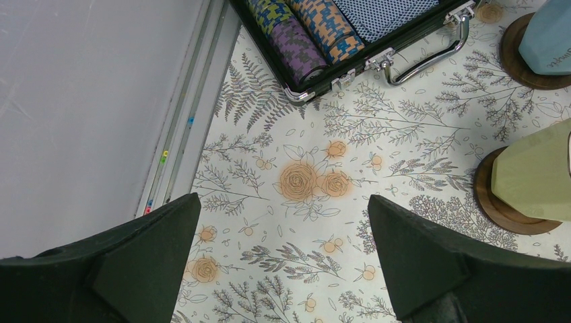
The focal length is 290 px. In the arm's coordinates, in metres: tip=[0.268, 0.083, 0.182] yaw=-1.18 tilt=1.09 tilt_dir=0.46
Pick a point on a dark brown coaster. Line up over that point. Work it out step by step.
Dark brown coaster: at (540, 82)
Going straight down, the gripper lands at: (304, 214)
Error right in the image ≈ 0.250 m
Error up in the image ≈ 0.135 m
Image right, in the arm's axes = (cos(yaw), sin(yaw)) = (cos(-1.18), sin(-1.18)) = (0.381, -0.925)
Image up, in the arm's axes = (-sin(yaw), cos(yaw)) = (0.925, 0.381)
Move = error right · image right + error up · image up = 0.250 · (0.381, -0.925) + 0.135 · (0.925, 0.381) = (0.220, -0.180) m
Goal = tip + move = (0.268, 0.083) + (0.220, -0.180) = (0.488, -0.097) m
Distance to move = √(0.220² + (-0.180)²) = 0.284 m
Lined up to begin with (within 0.02 m)? 0.284 ≥ 0.02, so no
